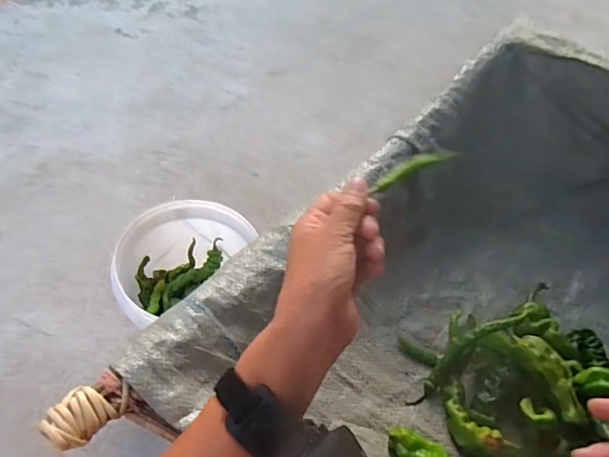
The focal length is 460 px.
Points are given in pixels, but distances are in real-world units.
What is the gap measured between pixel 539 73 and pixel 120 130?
102.3cm

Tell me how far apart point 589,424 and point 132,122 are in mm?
1207

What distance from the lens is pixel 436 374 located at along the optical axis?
1.539 ft

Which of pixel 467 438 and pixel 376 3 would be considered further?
pixel 376 3

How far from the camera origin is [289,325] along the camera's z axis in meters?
0.295

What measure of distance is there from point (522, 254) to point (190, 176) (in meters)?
0.828

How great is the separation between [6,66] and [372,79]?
1177mm

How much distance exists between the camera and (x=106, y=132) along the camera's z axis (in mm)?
1223

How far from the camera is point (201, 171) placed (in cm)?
119.2

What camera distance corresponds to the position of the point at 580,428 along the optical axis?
42.6cm

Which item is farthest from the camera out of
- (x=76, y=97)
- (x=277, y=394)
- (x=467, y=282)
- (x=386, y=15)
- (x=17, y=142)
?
(x=386, y=15)

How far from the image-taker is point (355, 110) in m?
1.447

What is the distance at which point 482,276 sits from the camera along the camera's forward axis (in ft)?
1.849

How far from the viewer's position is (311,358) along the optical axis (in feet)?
0.981

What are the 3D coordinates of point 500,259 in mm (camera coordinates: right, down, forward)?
(225, 37, 578)

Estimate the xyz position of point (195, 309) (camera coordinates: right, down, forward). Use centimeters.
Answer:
(-9.7, 7.1, 39.1)

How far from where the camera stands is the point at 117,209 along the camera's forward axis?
3.610 feet

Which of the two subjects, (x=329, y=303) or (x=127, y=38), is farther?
(x=127, y=38)

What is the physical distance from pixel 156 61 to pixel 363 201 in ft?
4.378

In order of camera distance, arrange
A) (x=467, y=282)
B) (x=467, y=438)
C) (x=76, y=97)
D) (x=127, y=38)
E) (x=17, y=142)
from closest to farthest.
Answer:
(x=467, y=438)
(x=467, y=282)
(x=17, y=142)
(x=76, y=97)
(x=127, y=38)

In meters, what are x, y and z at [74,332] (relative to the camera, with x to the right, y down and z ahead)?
(-0.473, 0.213, 0.881)

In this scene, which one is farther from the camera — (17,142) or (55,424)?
(17,142)

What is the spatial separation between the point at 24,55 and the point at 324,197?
1.487 metres
